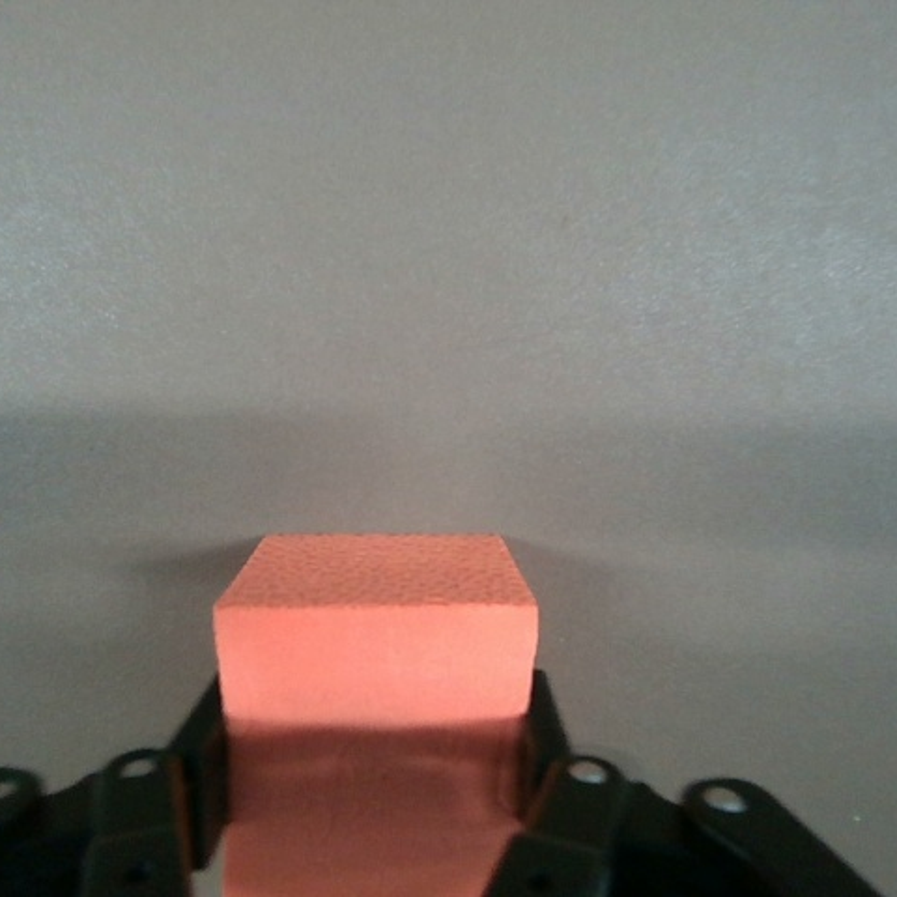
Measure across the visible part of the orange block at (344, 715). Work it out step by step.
Actual size ≈ 5.5 cm
Opposite edges: (227, 715), (522, 715)
Size in pixels = 522 - 227 = 295 px
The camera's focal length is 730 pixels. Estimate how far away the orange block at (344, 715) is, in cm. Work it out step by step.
Depth = focal length * actual size / size in pixels = 730 * 5.5 / 295 = 13.6 cm
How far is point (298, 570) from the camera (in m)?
0.153
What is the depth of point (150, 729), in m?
0.189
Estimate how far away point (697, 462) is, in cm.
18.3
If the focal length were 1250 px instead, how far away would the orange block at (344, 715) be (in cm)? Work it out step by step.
Depth = focal length * actual size / size in pixels = 1250 * 5.5 / 295 = 23.3 cm
